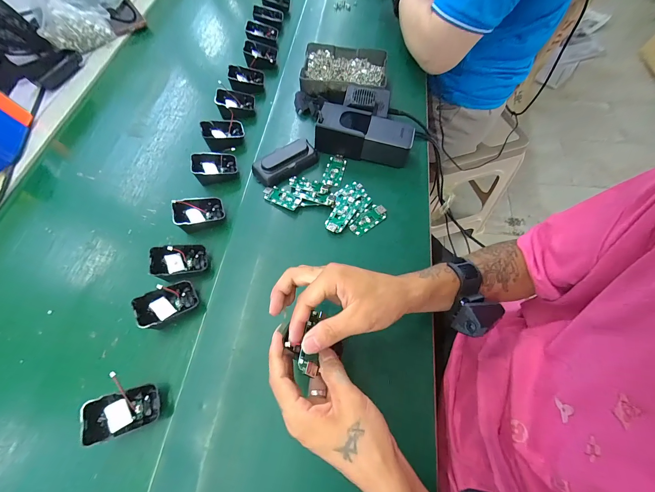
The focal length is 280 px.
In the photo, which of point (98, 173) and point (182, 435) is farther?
point (98, 173)

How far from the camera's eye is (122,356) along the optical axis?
35.8 centimetres

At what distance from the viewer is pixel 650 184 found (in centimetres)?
24.5

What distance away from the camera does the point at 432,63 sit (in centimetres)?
54.6

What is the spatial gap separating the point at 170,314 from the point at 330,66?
1.756 feet

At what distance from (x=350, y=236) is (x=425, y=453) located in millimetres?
270

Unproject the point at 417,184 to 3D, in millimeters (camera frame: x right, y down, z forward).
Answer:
(148, -102, 463)

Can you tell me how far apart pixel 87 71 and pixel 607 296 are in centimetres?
97.1

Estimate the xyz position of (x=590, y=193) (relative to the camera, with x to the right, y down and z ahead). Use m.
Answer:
(1.211, -0.243, 1.288)

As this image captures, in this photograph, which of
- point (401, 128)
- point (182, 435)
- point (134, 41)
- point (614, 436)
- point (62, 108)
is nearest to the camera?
point (614, 436)

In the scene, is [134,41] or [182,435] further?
[134,41]

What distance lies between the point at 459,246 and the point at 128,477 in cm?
108.7

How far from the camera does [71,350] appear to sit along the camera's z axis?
36.1cm

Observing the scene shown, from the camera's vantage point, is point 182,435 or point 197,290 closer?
point 182,435

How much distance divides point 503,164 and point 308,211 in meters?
0.735

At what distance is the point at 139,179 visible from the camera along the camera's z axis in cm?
47.9

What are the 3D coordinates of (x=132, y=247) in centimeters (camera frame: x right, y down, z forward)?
(-29.6, 0.2, 42.6)

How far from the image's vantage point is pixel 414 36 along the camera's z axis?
0.520 meters

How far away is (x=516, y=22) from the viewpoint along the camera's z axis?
1.661 ft

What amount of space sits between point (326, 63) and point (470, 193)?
0.861m

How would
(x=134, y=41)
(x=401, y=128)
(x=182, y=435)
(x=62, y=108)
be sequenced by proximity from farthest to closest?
1. (x=134, y=41)
2. (x=62, y=108)
3. (x=401, y=128)
4. (x=182, y=435)

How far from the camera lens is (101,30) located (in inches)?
25.53

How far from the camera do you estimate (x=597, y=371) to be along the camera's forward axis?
24.8 cm
